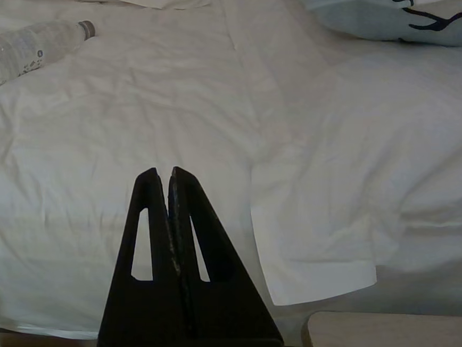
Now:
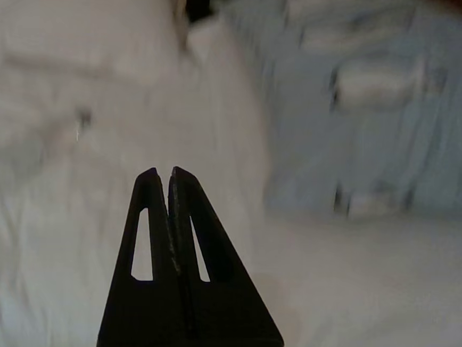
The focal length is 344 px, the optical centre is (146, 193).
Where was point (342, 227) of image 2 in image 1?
[399, 54]
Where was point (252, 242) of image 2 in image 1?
[284, 102]
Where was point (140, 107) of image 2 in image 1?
[148, 23]
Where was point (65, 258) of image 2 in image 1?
[64, 135]
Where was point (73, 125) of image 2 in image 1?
[76, 34]
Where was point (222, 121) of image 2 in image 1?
[239, 23]
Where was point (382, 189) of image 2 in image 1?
out of view
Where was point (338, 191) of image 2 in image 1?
out of view
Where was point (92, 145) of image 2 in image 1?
[96, 49]
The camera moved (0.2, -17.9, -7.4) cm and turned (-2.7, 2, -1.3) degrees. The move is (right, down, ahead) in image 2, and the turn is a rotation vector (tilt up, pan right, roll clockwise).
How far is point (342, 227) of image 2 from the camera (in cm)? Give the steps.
In image 1: (399, 54)
Lens distortion: small
Corrected for the turn = (399, 54) rotated by (2.7, -2, 1.3) degrees = (389, 44)
Parallax in y = 44 − 227 = -183 px
Pixels from centre = 44 − 193 = -149 px
Depth = (focal length × move down − pixels from centre × move ahead) ÷ parallax = (344 × (-17.9) − (-149) × (-7.4)) ÷ (-183) = (-6157.6 − 1102.6) ÷ (-183) = -7260.2 ÷ (-183) = 39.7 cm
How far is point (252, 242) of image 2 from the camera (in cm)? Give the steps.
In image 1: (284, 102)
Lens distortion: small
Corrected for the turn = (284, 102) rotated by (2.7, -2, 1.3) degrees = (274, 89)
Parallax in y = 89 − 242 = -153 px
Pixels from centre = 89 − 193 = -104 px
Depth = (focal length × move down − pixels from centre × move ahead) ÷ parallax = (344 × (-17.9) − (-104) × (-7.4)) ÷ (-153) = (-6157.6 − 769.6) ÷ (-153) = -6927.2 ÷ (-153) = 45.3 cm
